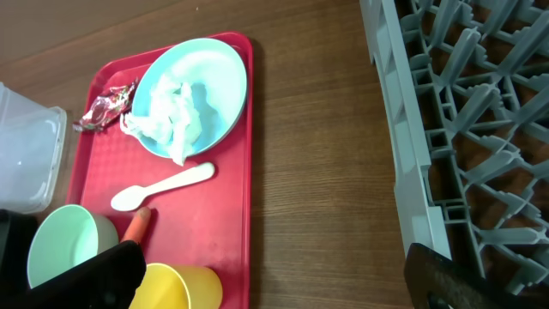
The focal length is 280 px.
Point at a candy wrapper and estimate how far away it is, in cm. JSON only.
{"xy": [111, 103], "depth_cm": 44.3}
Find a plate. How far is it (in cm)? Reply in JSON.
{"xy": [201, 61], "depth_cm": 41.9}
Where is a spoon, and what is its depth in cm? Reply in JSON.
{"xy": [126, 201], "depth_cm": 38.0}
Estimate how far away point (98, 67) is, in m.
0.51
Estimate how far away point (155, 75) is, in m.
0.43
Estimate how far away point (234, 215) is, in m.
0.34
